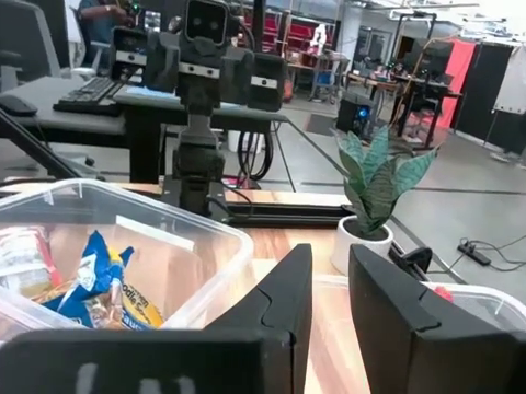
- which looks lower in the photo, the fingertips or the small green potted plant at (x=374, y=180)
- The fingertips are lower in the photo.
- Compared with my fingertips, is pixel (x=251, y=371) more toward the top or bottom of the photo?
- Pixel (x=251, y=371) is closer to the bottom edge than the fingertips.
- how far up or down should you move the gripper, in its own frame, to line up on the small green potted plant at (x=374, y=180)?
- Move 10.3 centimetres down.
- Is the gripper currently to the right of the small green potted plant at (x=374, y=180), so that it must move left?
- no
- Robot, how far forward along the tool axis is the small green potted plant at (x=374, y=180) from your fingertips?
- It's 40.7 centimetres.
